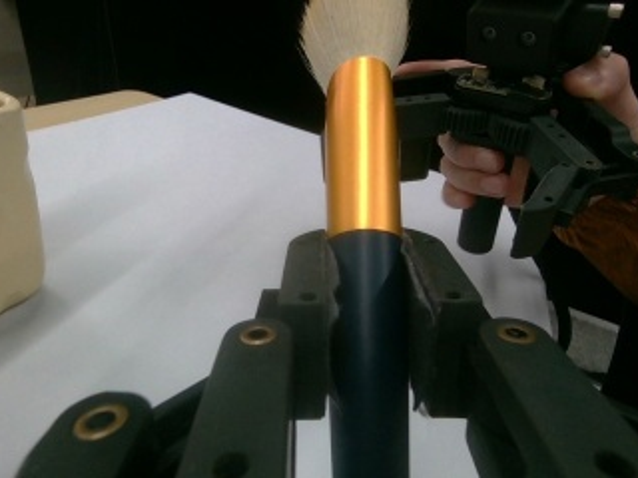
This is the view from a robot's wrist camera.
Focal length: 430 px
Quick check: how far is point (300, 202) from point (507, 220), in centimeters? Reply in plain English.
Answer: From point (300, 202) to point (507, 220) it is 23.2 centimeters.
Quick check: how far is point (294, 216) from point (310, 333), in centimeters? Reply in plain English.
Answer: From point (294, 216) to point (310, 333) it is 31.7 centimeters.
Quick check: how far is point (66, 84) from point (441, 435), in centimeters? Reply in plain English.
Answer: From point (66, 84) to point (441, 435) it is 139.6 centimeters.
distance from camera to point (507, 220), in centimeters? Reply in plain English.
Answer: Point (507, 220) appears at a camera distance of 46.9 centimeters.
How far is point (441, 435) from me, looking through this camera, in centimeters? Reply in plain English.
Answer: The z-distance from the camera to point (441, 435) is 22.0 centimeters.
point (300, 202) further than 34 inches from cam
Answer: No
